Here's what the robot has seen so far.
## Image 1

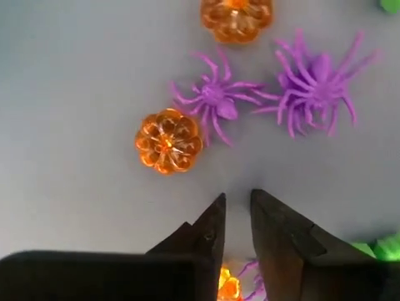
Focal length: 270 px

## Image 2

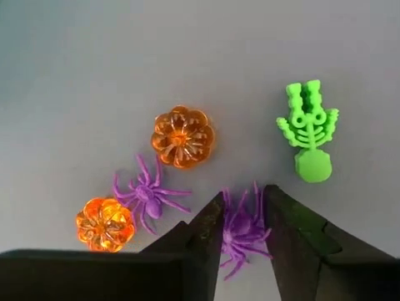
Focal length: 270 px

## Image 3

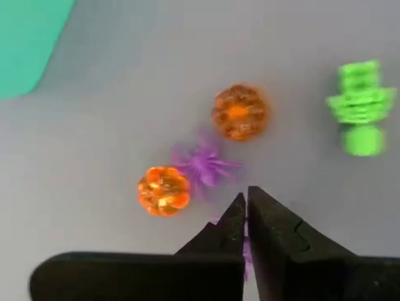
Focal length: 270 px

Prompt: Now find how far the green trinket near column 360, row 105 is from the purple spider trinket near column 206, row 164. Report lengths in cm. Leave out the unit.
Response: 6.6

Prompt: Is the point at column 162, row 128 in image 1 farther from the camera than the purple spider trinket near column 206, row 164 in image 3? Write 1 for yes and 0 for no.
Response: 0

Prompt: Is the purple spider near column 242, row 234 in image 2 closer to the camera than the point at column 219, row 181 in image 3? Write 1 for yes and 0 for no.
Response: 1

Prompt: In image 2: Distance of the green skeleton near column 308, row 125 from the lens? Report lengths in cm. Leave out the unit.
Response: 8.8

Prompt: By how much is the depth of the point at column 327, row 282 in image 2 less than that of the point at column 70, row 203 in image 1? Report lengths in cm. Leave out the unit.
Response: 5.6

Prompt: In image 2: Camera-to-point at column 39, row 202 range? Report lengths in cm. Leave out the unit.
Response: 12.6

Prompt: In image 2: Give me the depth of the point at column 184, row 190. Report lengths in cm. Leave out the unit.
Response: 11.1

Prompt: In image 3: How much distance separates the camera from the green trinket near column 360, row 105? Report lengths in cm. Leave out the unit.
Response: 9.9

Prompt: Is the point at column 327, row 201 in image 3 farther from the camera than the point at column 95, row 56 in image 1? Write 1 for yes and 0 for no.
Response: 1

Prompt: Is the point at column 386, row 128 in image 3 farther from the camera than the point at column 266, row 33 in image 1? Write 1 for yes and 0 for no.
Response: 1

